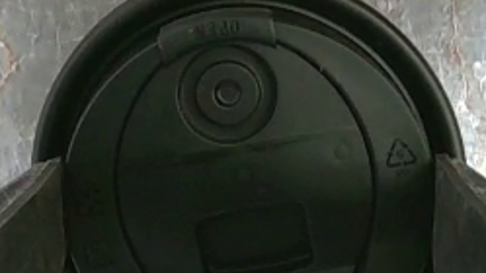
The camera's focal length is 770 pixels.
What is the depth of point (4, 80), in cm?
25.6
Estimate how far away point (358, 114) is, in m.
0.141
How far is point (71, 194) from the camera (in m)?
0.144
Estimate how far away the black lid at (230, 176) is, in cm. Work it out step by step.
Physical size ≈ 7.7 cm
Edges: (38, 140), (431, 215)
Size in pixels = sqrt((431 - 38)^2 + (215 - 140)^2) = 400 px
Depth = focal length * physical size / size in pixels = 770 * 7.7 / 400 = 14.8 cm
